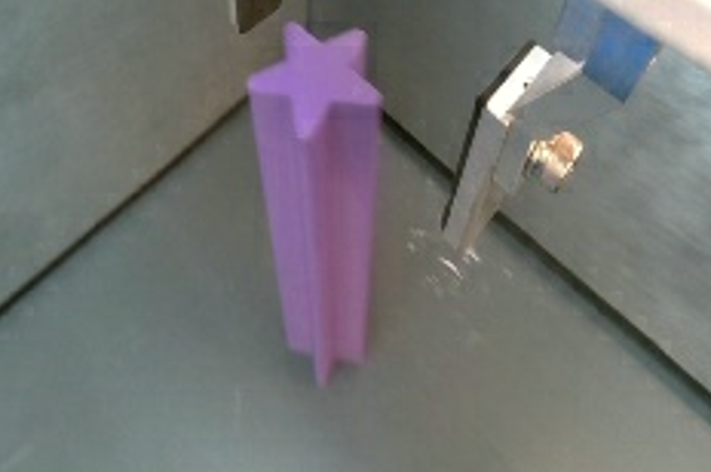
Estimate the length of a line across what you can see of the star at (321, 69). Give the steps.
True span: about 3.4 cm
Edges: (271, 94), (363, 50)
Span in pixels = sqrt((363 - 271)^2 + (94 - 50)^2) = 102 px
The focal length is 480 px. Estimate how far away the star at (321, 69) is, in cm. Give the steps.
Depth = focal length * true span / span in pixels = 480 * 3.4 / 102 = 16.0 cm
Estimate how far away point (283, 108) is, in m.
0.16
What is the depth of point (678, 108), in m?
0.25
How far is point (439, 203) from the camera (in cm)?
31.8
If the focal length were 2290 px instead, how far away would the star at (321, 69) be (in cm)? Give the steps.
Depth = focal length * true span / span in pixels = 2290 * 3.4 / 102 = 76.3 cm
